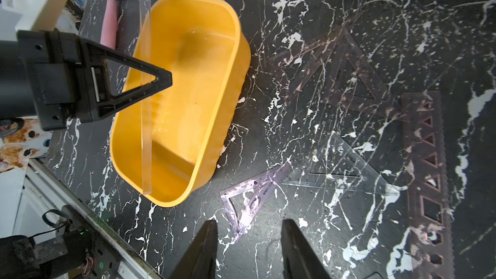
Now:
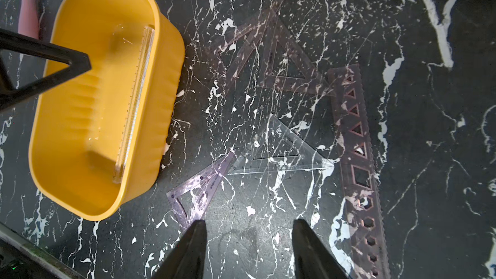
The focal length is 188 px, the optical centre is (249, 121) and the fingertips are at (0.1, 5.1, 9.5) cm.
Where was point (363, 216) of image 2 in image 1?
[429, 251]
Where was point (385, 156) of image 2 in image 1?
[462, 192]
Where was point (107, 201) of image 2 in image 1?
[171, 190]
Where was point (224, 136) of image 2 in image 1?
[282, 146]
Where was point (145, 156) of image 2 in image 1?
[209, 154]
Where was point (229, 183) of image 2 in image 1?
[282, 193]
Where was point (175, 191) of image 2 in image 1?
[228, 191]
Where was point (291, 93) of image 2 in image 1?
[358, 113]
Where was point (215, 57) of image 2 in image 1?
[279, 69]
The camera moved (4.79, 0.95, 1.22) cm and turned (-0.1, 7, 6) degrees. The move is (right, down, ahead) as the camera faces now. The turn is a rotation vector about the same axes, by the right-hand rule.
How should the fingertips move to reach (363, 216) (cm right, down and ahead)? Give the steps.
Match in image 1: (429, 251)
Lens distortion: small
Without the rotation = (429, 251) rotated by (0.1, -7, -6) degrees = (400, 221)
Disparity in x = 400 - 363 = 37 px
Pixels from centre = 400 - 249 = 151 px
Depth = (focal length * move right - pixels from centre * move ahead) / disparity = (188 * 4.79 - 151 * 1.22) / 37 = (900.52 - 184.22) / 37 = 716.3 / 37 = 19.4 cm
Right of the camera ≈ 11.7 cm
Down from the camera ≈ 9.1 cm
From the fingertips = (right, down, depth) - fingertips = (11.7, 9.1, 19.4) - (0.1, 5.1, 9.5) = (11.6, 4.0, 9.9) cm
Between the fingers? no
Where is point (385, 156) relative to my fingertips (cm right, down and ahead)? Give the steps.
Match in image 1: (462, 192)
Lens distortion: small
Without the rotation = (462, 192) rotated by (0.1, -7, -6) degrees = (421, 164)
Disparity in x = 421 - 385 = 36 px
Pixels from centre = 421 - 249 = 172 px
Depth = (focal length * move right - pixels from centre * move ahead) / disparity = (188 * 4.79 - 172 * 1.22) / 36 = (900.52 - 209.84) / 36 = 690.68 / 36 = 19.2 cm
Right of the camera ≈ 13.9 cm
Down from the camera ≈ 3.3 cm
From the fingertips = (right, down, depth) - fingertips = (13.9, 3.3, 19.2) - (0.1, 5.1, 9.5) = (13.8, -1.8, 9.7) cm
Between the fingers? no
